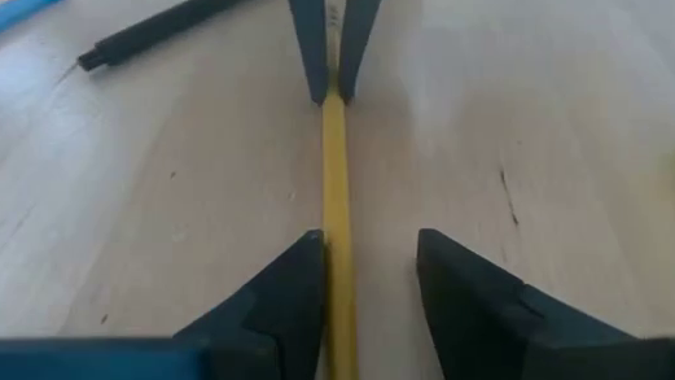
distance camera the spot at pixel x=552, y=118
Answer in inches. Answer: Estimated at 4.1 inches.
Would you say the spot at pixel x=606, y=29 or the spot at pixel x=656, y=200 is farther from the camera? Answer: Farther: the spot at pixel x=606, y=29
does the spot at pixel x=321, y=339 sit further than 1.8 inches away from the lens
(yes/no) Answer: Yes
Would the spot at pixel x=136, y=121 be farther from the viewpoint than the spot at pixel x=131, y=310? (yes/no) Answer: Yes
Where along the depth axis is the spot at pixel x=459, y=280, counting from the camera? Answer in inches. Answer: 2.5 inches, roughly.
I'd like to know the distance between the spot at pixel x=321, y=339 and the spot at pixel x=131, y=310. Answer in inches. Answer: Approximately 1.4 inches.
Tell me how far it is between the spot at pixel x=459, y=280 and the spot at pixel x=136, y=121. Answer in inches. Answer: Somewhere around 3.5 inches.
